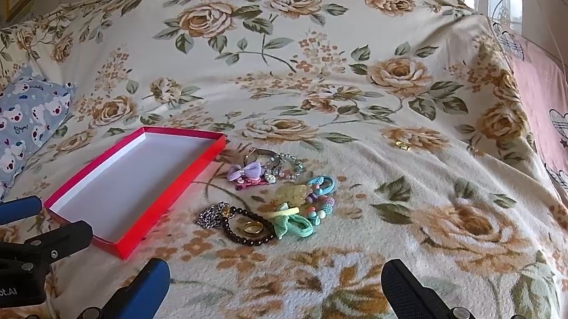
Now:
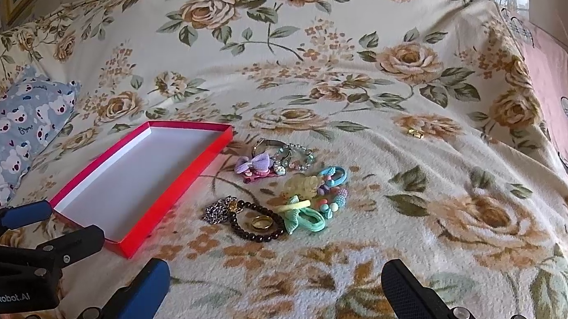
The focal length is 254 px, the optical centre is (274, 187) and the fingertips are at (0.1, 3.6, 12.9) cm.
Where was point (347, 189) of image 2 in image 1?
[334, 197]
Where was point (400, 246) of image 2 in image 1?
[384, 252]
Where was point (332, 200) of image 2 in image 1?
[320, 207]
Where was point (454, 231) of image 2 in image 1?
[436, 238]
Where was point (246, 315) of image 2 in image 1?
[237, 313]
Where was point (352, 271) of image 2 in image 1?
[337, 274]
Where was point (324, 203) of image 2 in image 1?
[312, 211]
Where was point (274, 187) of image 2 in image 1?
[265, 195]
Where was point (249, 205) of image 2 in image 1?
[240, 211]
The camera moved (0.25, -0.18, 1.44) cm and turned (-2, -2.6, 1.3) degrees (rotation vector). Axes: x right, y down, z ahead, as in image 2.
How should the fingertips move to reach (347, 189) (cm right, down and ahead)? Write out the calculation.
Match in image 1: (334, 197)
Lens distortion: small
Without the rotation = (334, 197) rotated by (2, 2.6, -1.3) degrees = (346, 187)
Parallax in y = 187 - 189 = -2 px, too small to triangulate
Depth by eye ≈ 29.0 cm
Right of the camera ≈ 8.6 cm
Down from the camera ≈ 0.3 cm
Offset = (right, down, depth) - fingertips = (8.6, 0.3, 29.0) - (0.1, 3.6, 12.9) = (8.5, -3.3, 16.1) cm
Between the fingers? no
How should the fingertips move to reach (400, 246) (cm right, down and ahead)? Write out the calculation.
Match in image 1: (384, 252)
Lens distortion: too large to triangulate
Depth by eye ≈ 20.8 cm
Right of the camera ≈ 11.6 cm
Down from the camera ≈ 5.5 cm
Offset = (right, down, depth) - fingertips = (11.6, 5.5, 20.8) - (0.1, 3.6, 12.9) = (11.5, 1.9, 7.9) cm
Between the fingers? no
